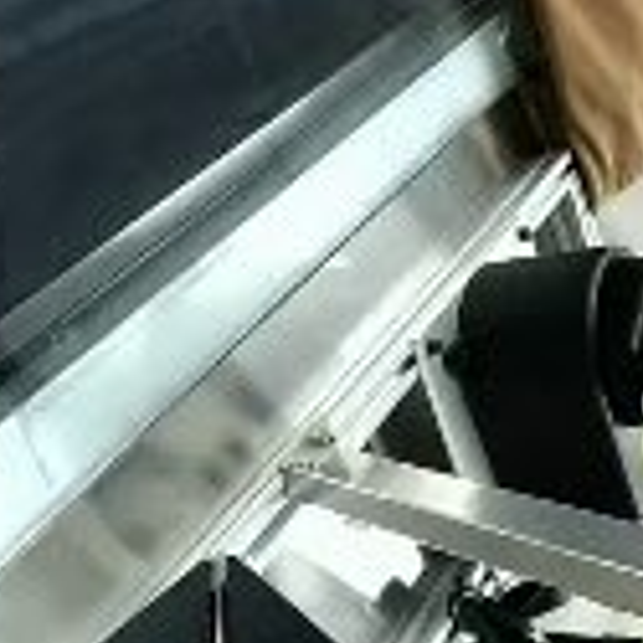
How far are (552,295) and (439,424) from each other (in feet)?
0.27

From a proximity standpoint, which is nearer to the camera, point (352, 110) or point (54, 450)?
point (54, 450)

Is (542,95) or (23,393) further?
(542,95)

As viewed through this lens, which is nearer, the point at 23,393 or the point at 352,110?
the point at 23,393

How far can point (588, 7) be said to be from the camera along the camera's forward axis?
29.62 inches

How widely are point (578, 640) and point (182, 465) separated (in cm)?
36.3

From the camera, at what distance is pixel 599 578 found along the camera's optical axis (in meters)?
0.38

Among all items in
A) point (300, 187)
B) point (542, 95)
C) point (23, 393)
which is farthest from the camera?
point (542, 95)

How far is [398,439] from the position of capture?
1.998 feet

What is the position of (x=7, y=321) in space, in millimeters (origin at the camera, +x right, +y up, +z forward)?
(-108, 0, 420)

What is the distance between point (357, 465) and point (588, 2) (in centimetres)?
37.6

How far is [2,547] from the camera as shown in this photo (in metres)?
0.41

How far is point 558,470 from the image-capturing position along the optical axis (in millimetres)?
630

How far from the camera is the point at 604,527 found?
39.4 centimetres

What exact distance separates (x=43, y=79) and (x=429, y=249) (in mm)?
271

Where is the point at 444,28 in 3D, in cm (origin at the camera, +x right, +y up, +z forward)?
(6.7, 16.0, 69.8)

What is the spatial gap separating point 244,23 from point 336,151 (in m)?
0.08

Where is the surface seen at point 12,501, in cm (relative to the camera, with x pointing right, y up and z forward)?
(-10.5, -6.1, 41.0)

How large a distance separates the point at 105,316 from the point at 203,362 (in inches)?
2.12

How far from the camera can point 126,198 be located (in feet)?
1.57

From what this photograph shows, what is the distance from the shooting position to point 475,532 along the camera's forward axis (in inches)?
16.60

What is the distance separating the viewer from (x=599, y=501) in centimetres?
62.7

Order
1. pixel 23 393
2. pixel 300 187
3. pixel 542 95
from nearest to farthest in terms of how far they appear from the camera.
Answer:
pixel 23 393 → pixel 300 187 → pixel 542 95
